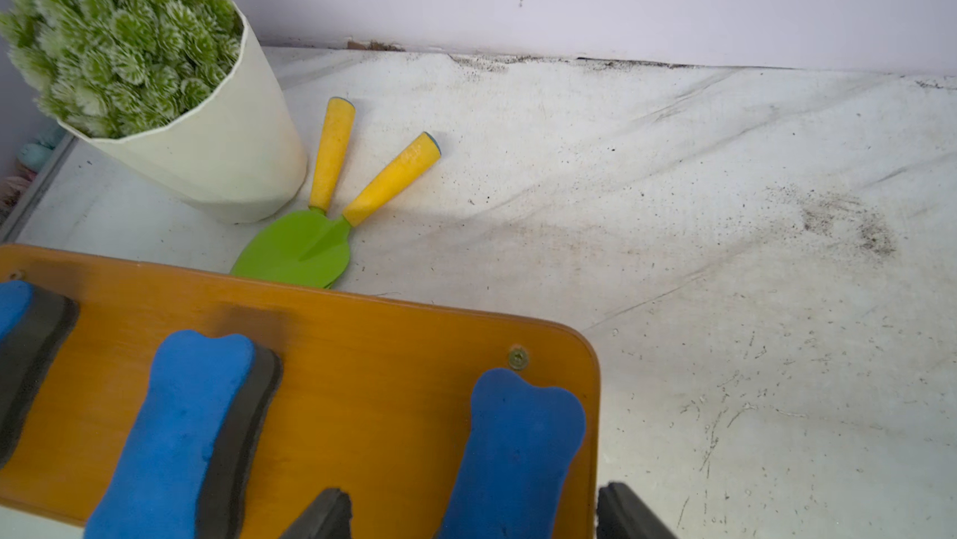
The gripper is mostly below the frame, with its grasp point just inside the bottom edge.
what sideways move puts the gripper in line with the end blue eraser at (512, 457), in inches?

Right: 0.5 in

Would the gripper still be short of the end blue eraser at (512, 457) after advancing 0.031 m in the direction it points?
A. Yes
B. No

B.

